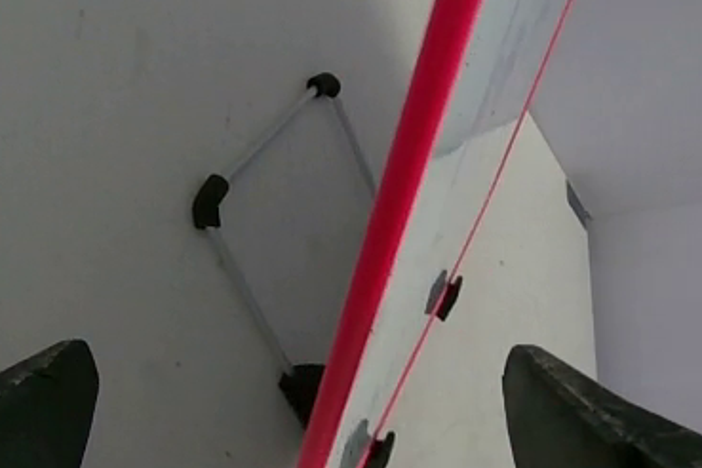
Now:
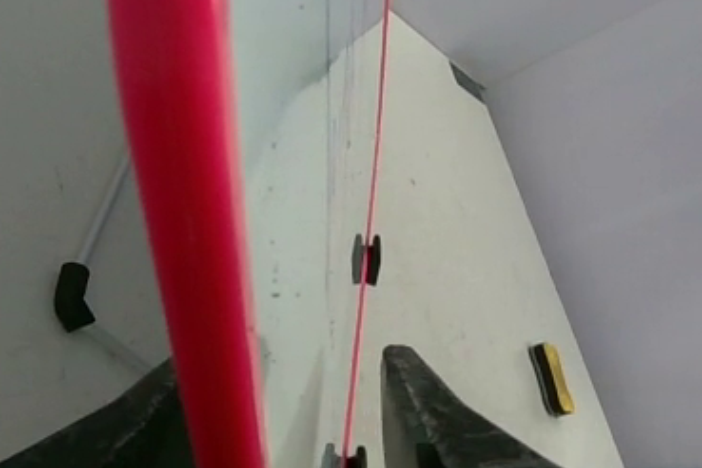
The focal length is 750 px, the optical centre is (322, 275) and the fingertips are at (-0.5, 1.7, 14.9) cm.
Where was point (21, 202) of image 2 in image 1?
[198, 115]
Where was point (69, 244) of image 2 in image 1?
[220, 163]
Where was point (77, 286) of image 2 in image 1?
[215, 195]
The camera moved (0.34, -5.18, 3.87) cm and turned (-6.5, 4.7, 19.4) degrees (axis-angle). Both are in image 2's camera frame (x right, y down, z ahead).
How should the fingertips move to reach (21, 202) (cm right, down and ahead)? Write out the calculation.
Match in image 1: (198, 115)
Lens distortion: small
Corrected for the turn = (198, 115) rotated by (6.5, -4.7, -19.4) degrees = (67, 85)
Parallax in y = 85 - 202 = -117 px
Pixels from centre = 85 - 275 = -190 px
Depth = (focal length × move down - pixels from centre × move ahead) / parallax = (750 × (-5.18) - (-190) × 3.87) / (-117) = (-3885 - (-735.3)) / (-117) = -3149.7 / (-117) = 26.9 cm
Right of the camera = (x - centre x) × depth / focal length = (21 - 322) × 26.9 / 750 = -10.8 cm
Down from the camera = (y - centre y) × depth / focal length = (202 - 275) × 26.9 / 750 = -2.6 cm
From the fingertips = (right, down, depth) - fingertips = (-10.8, -2.6, 26.9) - (-0.5, 1.7, 14.9) = (-10.3, -4.3, 12.0) cm
If I closed now, would that point be between the fingertips? no
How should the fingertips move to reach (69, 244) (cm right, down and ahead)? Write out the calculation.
Match in image 1: (220, 163)
Lens distortion: small
Corrected for the turn = (220, 163) rotated by (6.5, -4.7, -19.4) degrees = (107, 126)
Parallax in y = 126 - 244 = -118 px
Pixels from centre = 126 - 275 = -149 px
Depth = (focal length × move down - pixels from centre × move ahead) / parallax = (750 × (-5.18) - (-149) × 3.87) / (-118) = (-3885 - (-576.63)) / (-118) = -3308.37 / (-118) = 28.0 cm
Right of the camera = (x - centre x) × depth / focal length = (69 - 322) × 28.0 / 750 = -9.4 cm
Down from the camera = (y - centre y) × depth / focal length = (244 - 275) × 28.0 / 750 = -1.2 cm
From the fingertips = (right, down, depth) - fingertips = (-9.4, -1.2, 28.0) - (-0.5, 1.7, 14.9) = (-8.9, -2.9, 13.1) cm
If I closed now, would that point be between the fingertips? no
